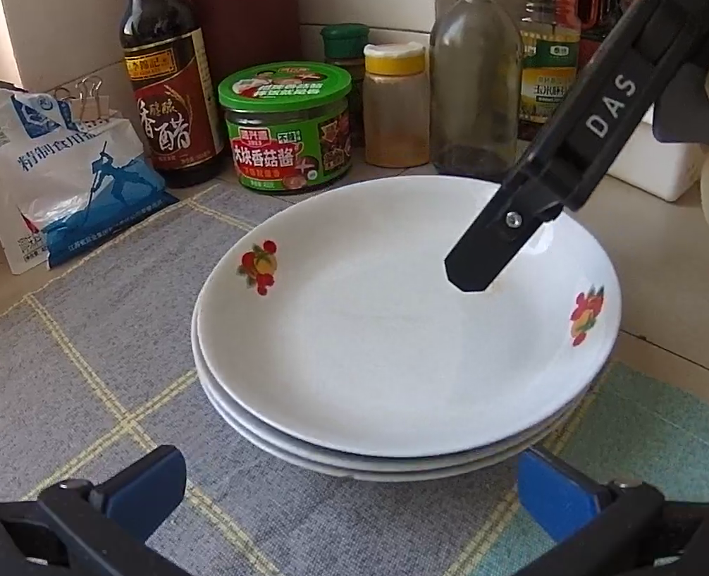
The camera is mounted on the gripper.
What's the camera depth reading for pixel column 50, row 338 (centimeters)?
Approximately 28 cm.
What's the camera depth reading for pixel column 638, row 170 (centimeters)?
Approximately 37 cm.
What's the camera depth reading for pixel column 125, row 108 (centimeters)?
Approximately 41 cm.
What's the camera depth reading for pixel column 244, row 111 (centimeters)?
Approximately 36 cm.
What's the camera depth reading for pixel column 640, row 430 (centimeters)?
Approximately 20 cm.
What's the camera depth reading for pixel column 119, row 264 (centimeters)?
Approximately 34 cm.
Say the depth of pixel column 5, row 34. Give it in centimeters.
35 cm or so.
